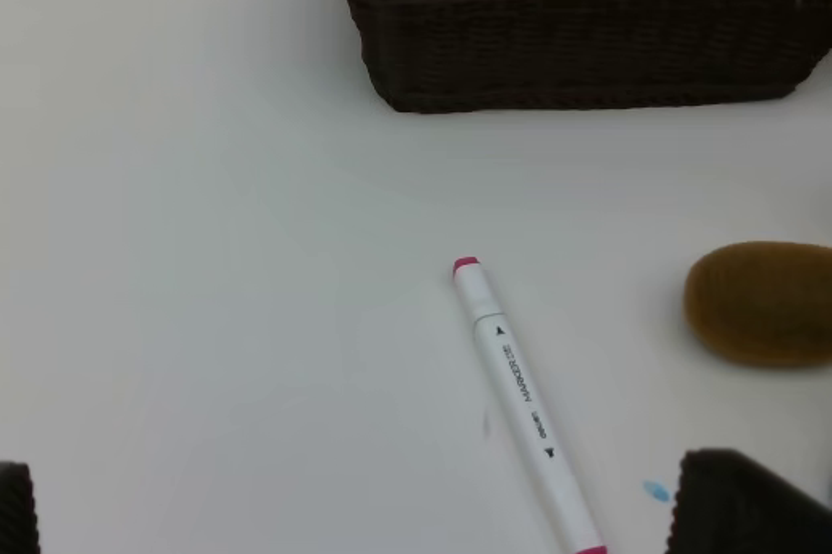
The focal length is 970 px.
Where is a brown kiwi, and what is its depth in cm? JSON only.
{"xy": [758, 296], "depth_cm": 43.1}
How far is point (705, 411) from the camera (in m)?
0.42
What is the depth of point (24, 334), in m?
0.45
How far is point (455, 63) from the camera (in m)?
0.52
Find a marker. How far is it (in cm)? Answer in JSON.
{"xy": [534, 432], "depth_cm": 39.9}
